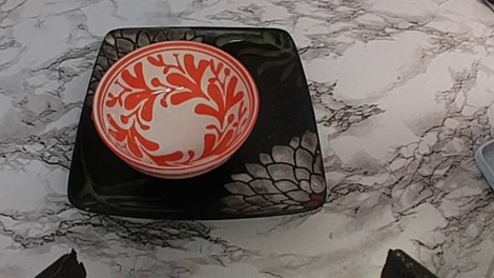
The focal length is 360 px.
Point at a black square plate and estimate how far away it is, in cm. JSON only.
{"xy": [275, 176], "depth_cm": 26.8}
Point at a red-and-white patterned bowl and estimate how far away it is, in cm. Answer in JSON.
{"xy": [177, 104], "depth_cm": 29.0}
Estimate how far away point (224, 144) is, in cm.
25.6
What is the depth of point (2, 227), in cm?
23.1
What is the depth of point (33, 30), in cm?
38.0
